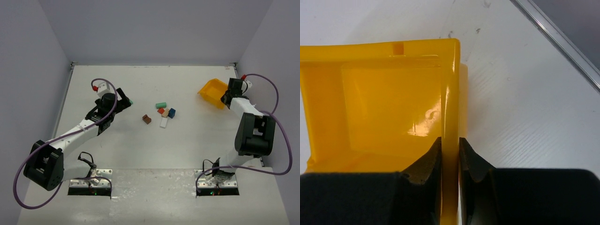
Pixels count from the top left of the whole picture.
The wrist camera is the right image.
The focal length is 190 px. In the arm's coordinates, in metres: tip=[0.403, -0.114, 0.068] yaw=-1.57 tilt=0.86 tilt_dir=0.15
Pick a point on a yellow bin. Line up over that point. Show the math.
Yellow bin: at (388, 103)
Going straight down, the gripper lands at: (452, 137)
Gap right in the image ≈ -0.074 m
Gap up in the image ≈ 0.029 m
Image right, in the arm's axes = (cos(yaw), sin(yaw)) = (cos(-1.57), sin(-1.57)) = (0.001, -1.000)
Image up, in the arm's axes = (-sin(yaw), cos(yaw)) = (1.000, 0.001)
Move = gap right × image right + gap up × image up = -0.074 × (0.001, -1.000) + 0.029 × (1.000, 0.001) = (0.029, 0.074) m
Target = tip + move = (0.403, -0.114) + (0.029, 0.074) = (0.432, -0.040) m
Distance to move = √(0.029² + 0.074²) = 0.079 m
Lined up already (within 0.02 m)? 0.079 ≥ 0.02, so no
